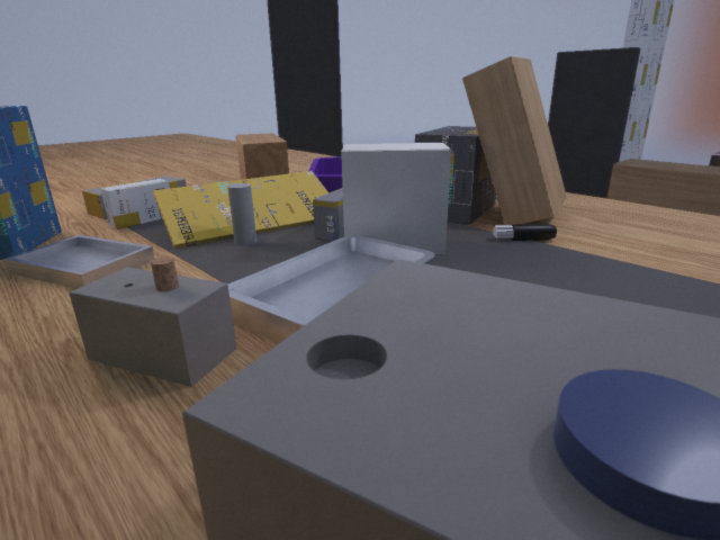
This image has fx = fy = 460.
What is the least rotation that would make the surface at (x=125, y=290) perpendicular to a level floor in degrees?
87
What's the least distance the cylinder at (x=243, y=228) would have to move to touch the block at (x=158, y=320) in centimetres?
14.8
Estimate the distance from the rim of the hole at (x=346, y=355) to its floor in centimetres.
0.9
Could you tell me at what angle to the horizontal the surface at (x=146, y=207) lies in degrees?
90
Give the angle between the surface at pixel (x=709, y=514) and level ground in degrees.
90
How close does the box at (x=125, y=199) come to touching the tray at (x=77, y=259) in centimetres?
5.3
